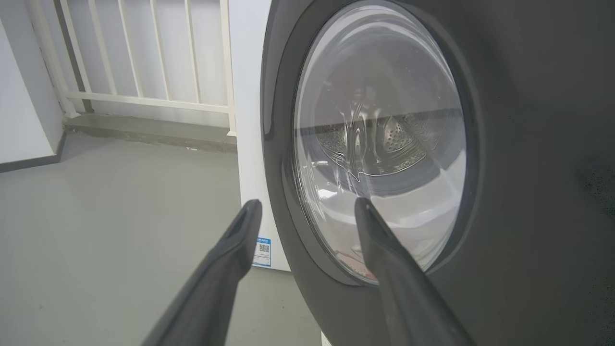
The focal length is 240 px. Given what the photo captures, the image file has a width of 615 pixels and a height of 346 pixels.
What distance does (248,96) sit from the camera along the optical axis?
0.433 metres

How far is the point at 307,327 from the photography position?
1.851ft

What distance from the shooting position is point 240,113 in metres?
0.455

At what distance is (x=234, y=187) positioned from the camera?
1.004m

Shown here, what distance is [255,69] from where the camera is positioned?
406 millimetres

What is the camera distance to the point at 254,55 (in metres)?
0.391

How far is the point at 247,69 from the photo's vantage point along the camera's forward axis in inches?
16.02
